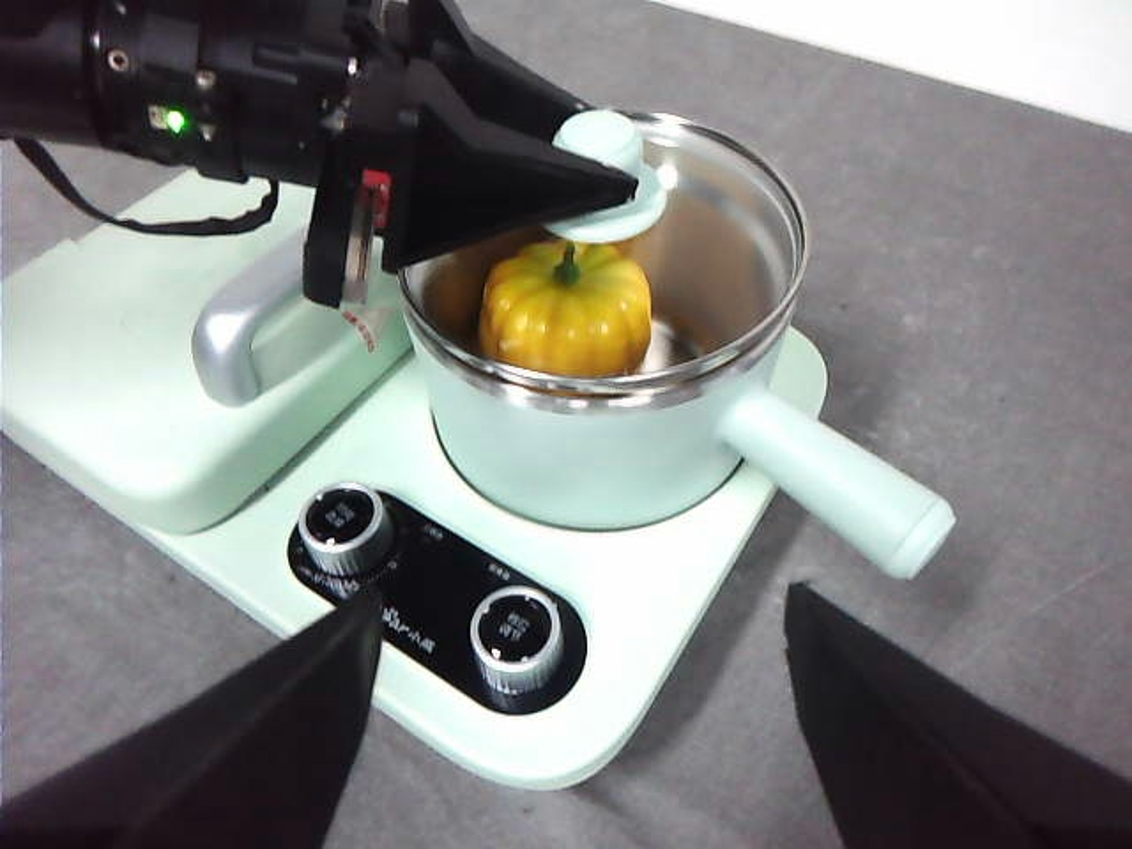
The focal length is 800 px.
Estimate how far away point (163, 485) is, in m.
0.315
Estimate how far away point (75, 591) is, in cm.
37.7
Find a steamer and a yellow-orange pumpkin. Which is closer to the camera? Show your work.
Steamer: pixel (602, 464), depth ≈ 29.2 cm
Yellow-orange pumpkin: pixel (566, 310), depth ≈ 34.4 cm
Compare the depths: 29.2 < 34.4
Closer: steamer
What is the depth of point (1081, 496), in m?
0.406
